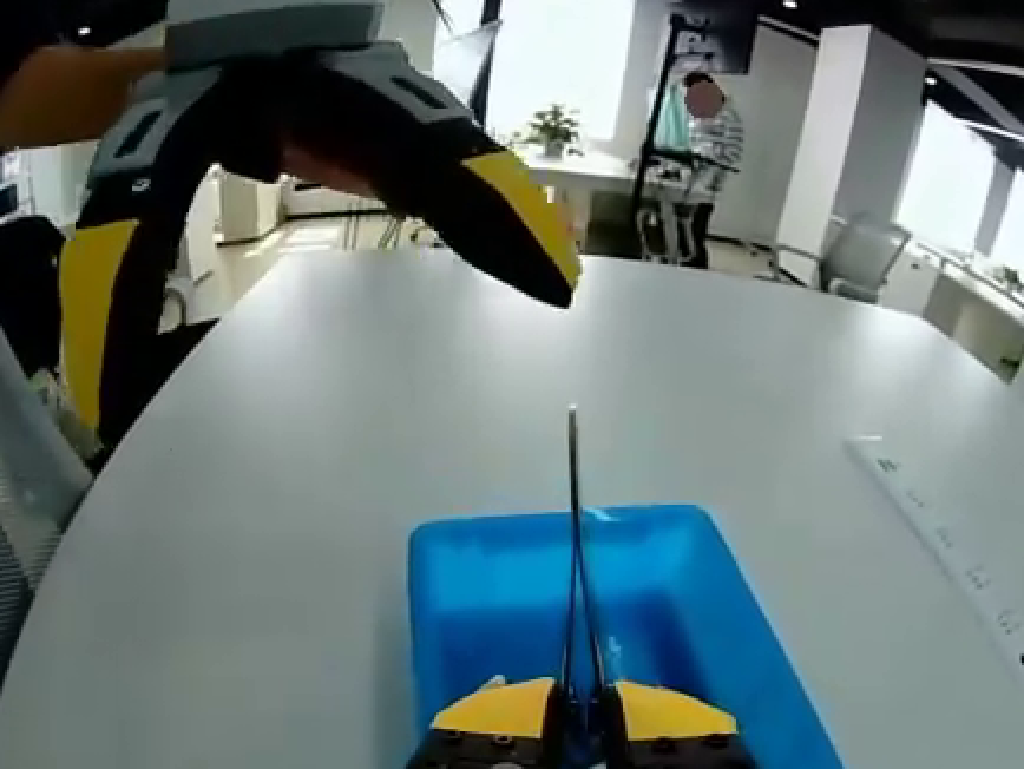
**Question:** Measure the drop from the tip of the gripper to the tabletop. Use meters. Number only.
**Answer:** 0.064

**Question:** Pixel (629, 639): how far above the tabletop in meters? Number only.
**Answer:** 0.000

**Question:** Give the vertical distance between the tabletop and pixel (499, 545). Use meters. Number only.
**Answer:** 0.044

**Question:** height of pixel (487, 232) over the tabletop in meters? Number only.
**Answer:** 0.157

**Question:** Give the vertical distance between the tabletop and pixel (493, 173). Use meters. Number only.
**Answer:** 0.173

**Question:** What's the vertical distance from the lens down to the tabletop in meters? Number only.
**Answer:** 0.188

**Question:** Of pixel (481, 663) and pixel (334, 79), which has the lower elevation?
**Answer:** pixel (481, 663)

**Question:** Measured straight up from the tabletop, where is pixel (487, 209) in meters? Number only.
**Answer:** 0.164

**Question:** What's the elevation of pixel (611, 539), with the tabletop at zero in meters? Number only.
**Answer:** 0.040

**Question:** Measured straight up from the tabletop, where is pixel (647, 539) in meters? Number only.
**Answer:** 0.038

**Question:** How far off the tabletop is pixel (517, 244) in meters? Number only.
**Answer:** 0.156

